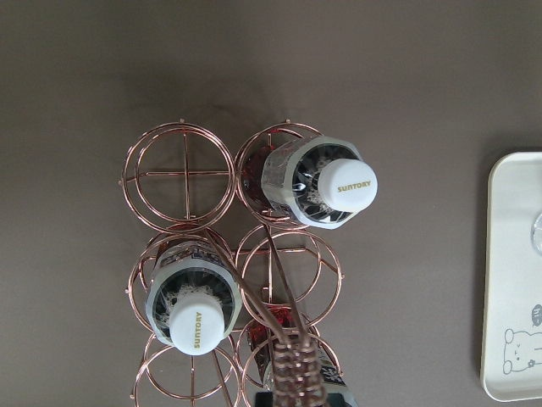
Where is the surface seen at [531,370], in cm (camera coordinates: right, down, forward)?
(33.1, 20.9, 49.8)

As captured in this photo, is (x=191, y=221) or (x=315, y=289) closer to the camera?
(x=191, y=221)

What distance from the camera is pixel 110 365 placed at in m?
0.430

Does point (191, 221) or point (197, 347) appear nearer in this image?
point (197, 347)

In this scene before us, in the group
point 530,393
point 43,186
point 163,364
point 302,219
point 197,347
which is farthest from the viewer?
point 530,393

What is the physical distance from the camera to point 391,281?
1.513ft

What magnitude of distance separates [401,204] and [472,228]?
9.5 centimetres

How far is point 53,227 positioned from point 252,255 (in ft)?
0.685

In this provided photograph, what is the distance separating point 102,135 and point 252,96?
0.159 meters

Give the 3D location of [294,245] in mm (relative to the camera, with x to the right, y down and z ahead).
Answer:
(26, 44, 442)

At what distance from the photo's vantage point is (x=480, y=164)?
0.459 m

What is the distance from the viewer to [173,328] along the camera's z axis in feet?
0.743

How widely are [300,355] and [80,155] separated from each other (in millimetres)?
351

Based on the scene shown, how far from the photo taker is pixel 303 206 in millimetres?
263

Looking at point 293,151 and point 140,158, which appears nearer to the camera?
point 293,151

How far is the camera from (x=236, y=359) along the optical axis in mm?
438

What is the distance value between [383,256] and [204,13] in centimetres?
32.7

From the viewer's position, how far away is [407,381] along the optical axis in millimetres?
478

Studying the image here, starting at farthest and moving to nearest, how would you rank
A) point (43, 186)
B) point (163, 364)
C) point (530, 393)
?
point (530, 393) > point (163, 364) > point (43, 186)

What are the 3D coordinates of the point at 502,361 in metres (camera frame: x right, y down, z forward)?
(0.290, 0.195, 0.492)

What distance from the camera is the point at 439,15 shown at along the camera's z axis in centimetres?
43.3

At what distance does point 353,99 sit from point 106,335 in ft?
1.217

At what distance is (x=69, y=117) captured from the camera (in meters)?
0.397
